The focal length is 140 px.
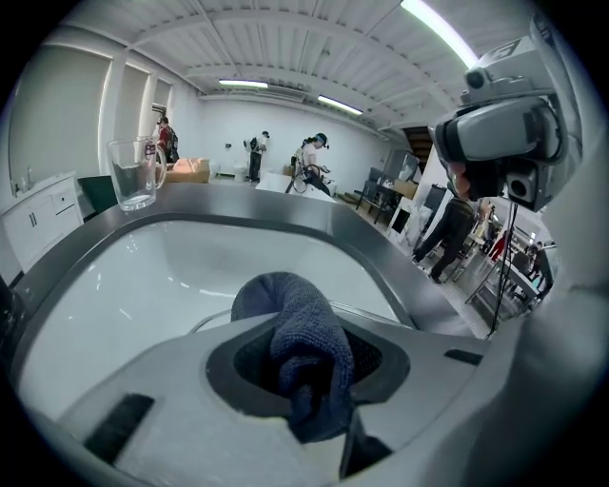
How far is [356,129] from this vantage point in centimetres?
389.0

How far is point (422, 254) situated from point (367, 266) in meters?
2.122

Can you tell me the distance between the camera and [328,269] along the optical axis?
184mm

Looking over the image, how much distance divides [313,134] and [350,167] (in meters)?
1.728

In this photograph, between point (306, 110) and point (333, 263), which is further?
point (306, 110)

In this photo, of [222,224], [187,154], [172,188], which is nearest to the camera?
[222,224]

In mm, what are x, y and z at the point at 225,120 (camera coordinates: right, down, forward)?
(-2308, -3710, 3227)

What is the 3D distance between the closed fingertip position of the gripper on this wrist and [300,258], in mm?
90

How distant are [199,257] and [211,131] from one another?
538.3 centimetres

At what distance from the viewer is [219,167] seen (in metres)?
3.956

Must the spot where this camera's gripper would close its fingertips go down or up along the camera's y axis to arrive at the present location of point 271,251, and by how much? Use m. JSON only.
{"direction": "up", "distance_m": 0.043}

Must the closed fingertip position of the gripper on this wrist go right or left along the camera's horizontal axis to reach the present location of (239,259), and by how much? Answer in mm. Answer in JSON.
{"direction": "left", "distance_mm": 92}

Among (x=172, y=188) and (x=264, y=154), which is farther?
(x=264, y=154)

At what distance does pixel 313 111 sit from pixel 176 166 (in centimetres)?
388.5

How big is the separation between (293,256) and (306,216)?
0.071 metres

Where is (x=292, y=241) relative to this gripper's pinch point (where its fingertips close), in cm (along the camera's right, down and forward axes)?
(-2.2, -5.6, 7.9)

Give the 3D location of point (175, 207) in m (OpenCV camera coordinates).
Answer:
(-0.181, -0.051, 0.162)

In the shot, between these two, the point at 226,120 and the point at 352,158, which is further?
the point at 352,158

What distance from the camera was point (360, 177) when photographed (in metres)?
4.925

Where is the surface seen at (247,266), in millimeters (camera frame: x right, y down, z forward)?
(-73, 31, 184)

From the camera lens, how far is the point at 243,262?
0.597 ft

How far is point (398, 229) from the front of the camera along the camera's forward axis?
2.450 metres

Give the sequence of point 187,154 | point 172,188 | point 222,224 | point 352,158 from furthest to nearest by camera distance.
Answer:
point 352,158 > point 187,154 > point 172,188 > point 222,224

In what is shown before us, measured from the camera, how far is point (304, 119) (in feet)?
11.756

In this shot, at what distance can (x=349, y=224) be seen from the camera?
248 millimetres

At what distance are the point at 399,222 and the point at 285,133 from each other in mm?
4009

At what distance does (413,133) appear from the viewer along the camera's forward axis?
9.525 feet
